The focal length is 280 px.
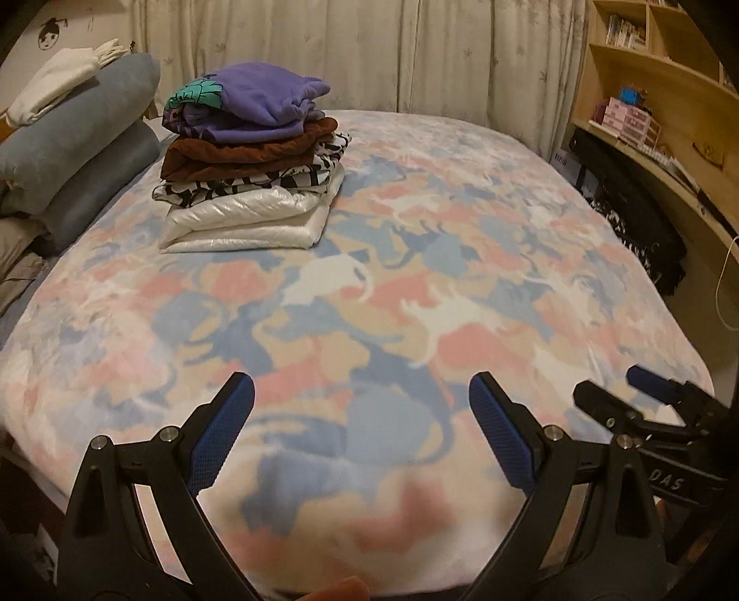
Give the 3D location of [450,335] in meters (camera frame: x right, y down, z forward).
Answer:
(0.120, 0.061, 0.397)

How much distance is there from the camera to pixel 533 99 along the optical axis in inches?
43.62

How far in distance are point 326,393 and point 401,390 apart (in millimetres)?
90

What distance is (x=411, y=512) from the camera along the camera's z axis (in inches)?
9.01

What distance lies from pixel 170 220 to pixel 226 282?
18.2 cm

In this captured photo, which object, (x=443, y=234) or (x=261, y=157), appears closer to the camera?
(x=261, y=157)

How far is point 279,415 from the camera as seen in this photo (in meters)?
0.296

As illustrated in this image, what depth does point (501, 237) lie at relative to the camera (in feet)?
1.932

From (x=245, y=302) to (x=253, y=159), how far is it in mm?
223

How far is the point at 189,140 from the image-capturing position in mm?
342

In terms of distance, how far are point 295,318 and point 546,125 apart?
172.9 centimetres

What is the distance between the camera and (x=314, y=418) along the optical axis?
300 millimetres

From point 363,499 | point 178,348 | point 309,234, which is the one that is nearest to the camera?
point 363,499

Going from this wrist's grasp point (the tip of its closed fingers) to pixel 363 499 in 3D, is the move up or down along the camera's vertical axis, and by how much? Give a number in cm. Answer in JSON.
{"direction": "down", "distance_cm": 17.6}

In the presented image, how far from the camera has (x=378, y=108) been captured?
55.03 inches

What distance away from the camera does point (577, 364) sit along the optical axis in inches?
14.49

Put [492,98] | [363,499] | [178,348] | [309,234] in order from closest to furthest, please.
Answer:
1. [363,499]
2. [178,348]
3. [309,234]
4. [492,98]

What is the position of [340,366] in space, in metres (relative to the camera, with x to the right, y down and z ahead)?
(-0.032, 0.092, 0.351)

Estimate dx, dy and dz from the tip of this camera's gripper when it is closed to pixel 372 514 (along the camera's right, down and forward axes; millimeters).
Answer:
(7, 188, 95)

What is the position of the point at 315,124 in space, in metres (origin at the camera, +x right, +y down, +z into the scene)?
(-0.093, -0.307, 0.451)

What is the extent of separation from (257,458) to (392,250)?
40.3 centimetres

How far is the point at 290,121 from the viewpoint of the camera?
1.247 feet

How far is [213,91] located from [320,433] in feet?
1.594

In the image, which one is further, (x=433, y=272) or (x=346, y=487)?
(x=433, y=272)

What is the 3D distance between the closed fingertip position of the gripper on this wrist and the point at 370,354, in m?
0.241

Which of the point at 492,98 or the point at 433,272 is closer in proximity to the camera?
the point at 433,272

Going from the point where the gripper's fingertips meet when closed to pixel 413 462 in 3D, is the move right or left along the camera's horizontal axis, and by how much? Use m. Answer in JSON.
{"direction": "right", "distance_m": 0.051}
